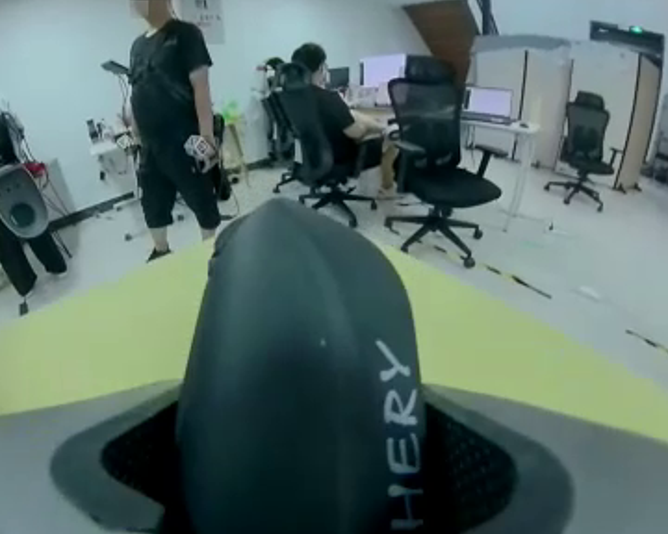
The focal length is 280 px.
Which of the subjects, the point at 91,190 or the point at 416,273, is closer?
the point at 416,273

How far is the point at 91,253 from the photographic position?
183.0 cm

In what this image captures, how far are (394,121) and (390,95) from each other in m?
0.76

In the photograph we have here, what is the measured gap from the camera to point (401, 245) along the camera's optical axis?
1789 millimetres

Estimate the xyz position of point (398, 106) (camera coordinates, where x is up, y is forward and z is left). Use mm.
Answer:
(942, 1507, -397)

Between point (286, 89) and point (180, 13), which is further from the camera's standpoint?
point (180, 13)

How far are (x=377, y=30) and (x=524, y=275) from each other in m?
4.62

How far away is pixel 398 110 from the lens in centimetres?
151.5

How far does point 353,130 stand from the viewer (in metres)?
1.62

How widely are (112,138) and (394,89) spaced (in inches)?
98.14

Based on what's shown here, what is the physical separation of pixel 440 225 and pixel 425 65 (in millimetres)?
974

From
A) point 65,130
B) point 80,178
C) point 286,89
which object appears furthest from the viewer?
point 80,178

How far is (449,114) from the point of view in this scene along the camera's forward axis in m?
1.58

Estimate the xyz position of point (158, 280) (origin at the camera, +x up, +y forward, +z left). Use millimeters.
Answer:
(-22, 345, 244)

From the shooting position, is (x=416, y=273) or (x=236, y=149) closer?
(x=416, y=273)

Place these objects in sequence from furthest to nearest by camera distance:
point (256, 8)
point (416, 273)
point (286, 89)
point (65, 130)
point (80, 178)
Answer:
point (256, 8) → point (80, 178) → point (65, 130) → point (286, 89) → point (416, 273)

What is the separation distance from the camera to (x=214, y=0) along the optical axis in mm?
2149

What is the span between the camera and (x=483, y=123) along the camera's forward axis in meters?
1.63

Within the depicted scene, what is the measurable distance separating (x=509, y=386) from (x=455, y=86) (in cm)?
187.6

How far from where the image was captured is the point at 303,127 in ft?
5.22

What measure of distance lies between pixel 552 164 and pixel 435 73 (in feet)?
10.15

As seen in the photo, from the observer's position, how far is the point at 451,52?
14.927 feet

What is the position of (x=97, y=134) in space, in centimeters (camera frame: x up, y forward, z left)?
(131.2, 201.5, 232.0)
